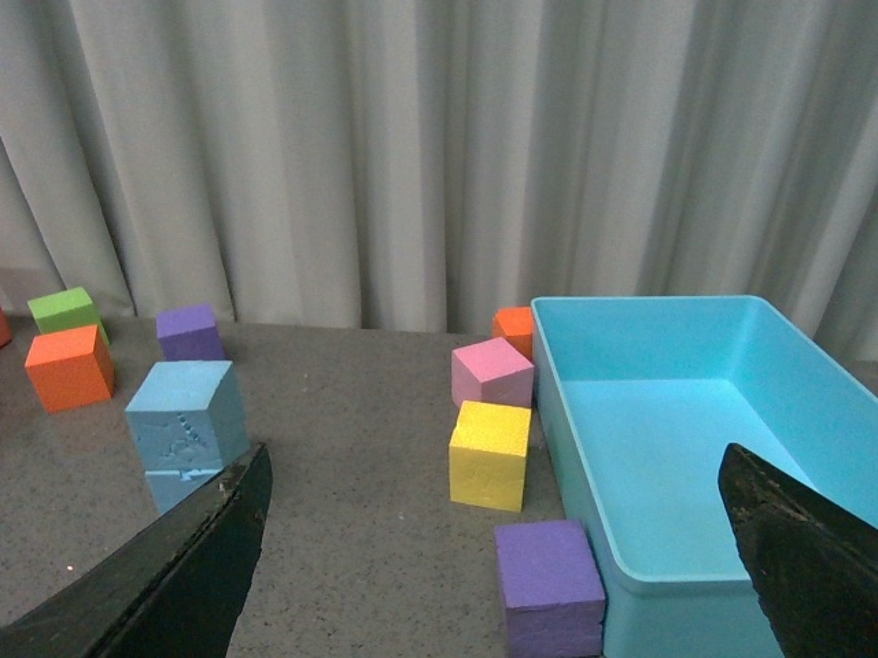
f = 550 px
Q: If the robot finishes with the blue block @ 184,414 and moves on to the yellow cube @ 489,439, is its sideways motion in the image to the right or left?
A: right
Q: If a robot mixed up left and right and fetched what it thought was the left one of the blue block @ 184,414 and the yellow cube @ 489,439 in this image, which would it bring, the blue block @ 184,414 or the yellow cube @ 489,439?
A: the yellow cube
